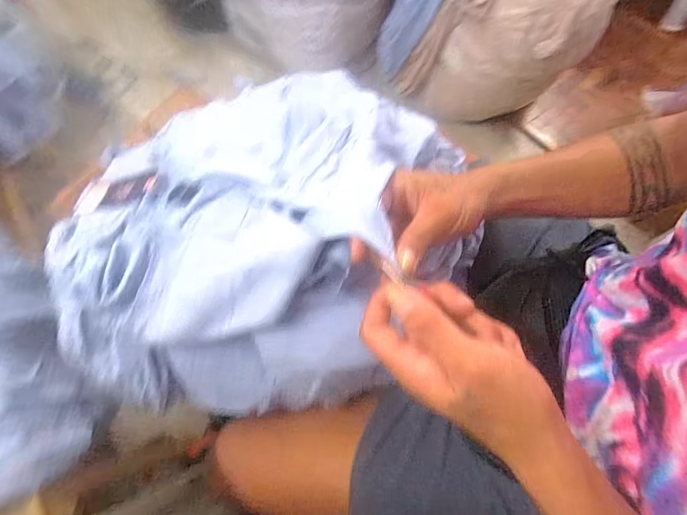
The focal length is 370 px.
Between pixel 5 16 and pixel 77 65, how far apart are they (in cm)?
19.9

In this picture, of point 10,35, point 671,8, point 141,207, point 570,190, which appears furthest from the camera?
point 671,8

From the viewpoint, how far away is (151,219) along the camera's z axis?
38.6 centimetres

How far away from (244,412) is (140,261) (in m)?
0.211

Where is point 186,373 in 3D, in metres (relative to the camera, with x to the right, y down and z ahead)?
(-0.167, 0.124, 0.415)

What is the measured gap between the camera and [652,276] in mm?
264

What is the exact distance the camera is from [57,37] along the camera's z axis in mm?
1198

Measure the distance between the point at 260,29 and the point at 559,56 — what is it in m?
0.880

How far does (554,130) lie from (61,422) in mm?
1442

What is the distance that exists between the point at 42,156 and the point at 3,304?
87.1 centimetres

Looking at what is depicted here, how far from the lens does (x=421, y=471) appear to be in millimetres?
393

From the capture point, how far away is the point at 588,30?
0.812m

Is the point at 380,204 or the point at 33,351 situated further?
the point at 33,351

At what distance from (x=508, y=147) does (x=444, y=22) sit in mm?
466

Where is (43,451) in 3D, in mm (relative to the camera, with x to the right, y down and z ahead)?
(-384, 250, 515)

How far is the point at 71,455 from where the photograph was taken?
0.532m

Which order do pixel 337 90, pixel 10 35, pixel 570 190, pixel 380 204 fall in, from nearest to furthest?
pixel 380 204
pixel 570 190
pixel 337 90
pixel 10 35

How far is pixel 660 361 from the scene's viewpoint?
219mm

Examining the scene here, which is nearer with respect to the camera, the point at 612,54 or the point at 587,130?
the point at 587,130

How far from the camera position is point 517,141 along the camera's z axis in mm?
1184

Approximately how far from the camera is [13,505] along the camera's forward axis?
1.556 feet

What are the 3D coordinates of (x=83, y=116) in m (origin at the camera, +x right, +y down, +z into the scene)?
(-0.811, -0.444, 1.205)
